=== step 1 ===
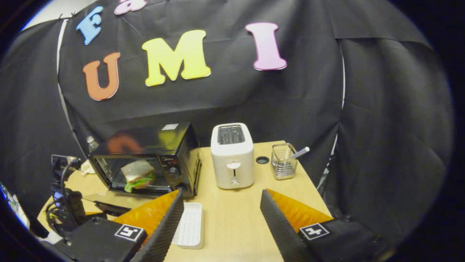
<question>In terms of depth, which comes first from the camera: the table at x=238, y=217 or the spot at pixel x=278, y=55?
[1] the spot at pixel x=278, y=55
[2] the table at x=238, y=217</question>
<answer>[2]</answer>
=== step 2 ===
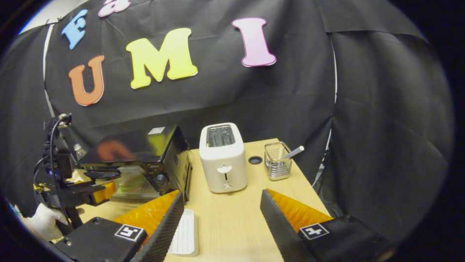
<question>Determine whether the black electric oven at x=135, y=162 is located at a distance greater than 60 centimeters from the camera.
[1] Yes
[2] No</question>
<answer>[2]</answer>
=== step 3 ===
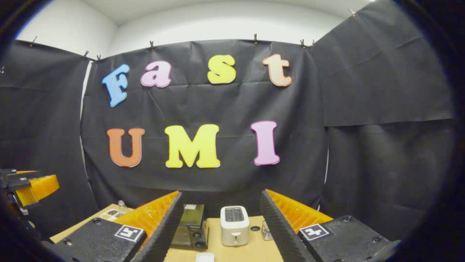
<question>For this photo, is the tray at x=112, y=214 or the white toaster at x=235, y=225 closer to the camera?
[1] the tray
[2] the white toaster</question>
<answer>[2]</answer>
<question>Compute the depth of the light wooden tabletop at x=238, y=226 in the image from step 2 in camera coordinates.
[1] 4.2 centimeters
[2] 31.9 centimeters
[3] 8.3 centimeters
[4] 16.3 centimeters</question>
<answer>[2]</answer>
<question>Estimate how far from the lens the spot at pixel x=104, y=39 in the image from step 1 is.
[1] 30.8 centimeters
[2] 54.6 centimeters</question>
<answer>[2]</answer>
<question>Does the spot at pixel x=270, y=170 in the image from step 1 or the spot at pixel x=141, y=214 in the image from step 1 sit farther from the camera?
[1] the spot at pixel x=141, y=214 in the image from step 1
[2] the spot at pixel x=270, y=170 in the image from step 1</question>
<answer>[2]</answer>
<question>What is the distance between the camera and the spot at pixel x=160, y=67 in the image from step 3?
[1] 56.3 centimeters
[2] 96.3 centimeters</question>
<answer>[2]</answer>
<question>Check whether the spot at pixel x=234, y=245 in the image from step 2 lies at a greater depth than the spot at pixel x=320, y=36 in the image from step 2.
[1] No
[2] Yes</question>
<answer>[1]</answer>
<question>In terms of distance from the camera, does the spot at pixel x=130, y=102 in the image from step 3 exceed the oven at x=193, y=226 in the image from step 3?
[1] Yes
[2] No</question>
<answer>[1]</answer>
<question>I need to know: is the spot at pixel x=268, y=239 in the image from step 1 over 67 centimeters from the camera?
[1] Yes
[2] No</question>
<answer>[2]</answer>
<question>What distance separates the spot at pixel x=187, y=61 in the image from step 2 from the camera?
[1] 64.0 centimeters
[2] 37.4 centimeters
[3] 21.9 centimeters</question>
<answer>[1]</answer>
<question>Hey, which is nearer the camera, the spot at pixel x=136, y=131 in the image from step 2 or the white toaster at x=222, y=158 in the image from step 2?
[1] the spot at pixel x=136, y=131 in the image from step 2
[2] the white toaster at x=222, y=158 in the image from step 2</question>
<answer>[2]</answer>
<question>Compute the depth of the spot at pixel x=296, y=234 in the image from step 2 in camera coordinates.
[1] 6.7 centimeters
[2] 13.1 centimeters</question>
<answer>[1]</answer>
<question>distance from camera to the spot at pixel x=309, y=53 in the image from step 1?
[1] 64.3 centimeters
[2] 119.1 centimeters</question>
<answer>[1]</answer>
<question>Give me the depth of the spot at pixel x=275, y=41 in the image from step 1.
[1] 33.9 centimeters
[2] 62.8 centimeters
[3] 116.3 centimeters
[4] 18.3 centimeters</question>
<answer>[2]</answer>
